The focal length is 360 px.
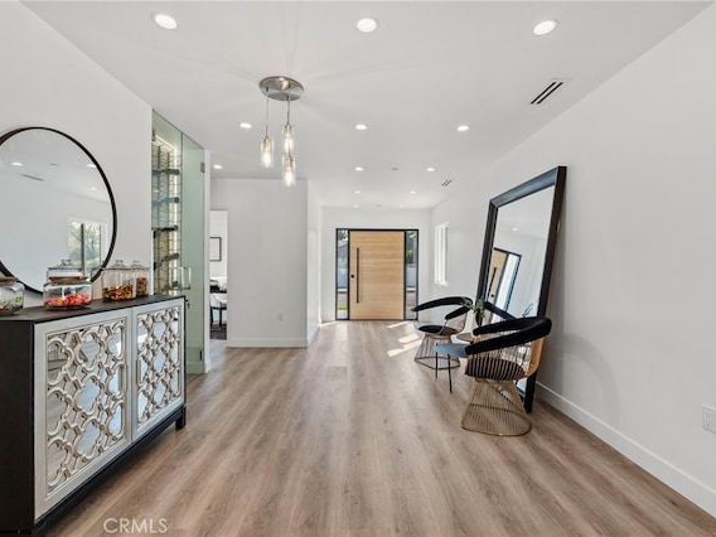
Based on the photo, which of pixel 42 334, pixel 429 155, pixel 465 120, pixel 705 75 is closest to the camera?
pixel 42 334

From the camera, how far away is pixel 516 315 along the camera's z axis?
11.5 feet

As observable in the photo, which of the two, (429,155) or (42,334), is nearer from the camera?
(42,334)

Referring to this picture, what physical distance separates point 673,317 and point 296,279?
4.23 meters

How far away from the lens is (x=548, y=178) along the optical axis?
10.2ft

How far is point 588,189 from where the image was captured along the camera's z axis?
2.72 m

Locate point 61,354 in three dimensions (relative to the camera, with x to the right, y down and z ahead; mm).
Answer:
(-1347, 392, 1631)

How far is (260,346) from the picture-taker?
5.30m

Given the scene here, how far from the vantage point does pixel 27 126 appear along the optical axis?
1875 mm

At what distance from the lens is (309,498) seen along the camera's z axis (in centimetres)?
191

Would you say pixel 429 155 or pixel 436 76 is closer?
pixel 436 76

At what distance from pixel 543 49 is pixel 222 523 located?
10.2 ft

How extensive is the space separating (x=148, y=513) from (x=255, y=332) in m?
3.57

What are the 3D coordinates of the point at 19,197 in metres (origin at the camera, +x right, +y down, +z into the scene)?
(-1.73, -0.36, 1.84)

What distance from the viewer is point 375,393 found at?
11.4 ft

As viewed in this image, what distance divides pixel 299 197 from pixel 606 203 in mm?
3872

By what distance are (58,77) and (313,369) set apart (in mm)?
3410

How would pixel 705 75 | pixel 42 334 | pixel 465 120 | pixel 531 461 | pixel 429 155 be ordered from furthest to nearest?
pixel 429 155, pixel 465 120, pixel 531 461, pixel 705 75, pixel 42 334

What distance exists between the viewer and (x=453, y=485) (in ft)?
6.61

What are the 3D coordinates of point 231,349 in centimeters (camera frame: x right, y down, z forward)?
(-181, 117, 514)

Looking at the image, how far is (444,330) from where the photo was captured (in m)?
4.49

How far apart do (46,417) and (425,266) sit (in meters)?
7.23

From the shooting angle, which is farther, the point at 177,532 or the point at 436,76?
the point at 436,76
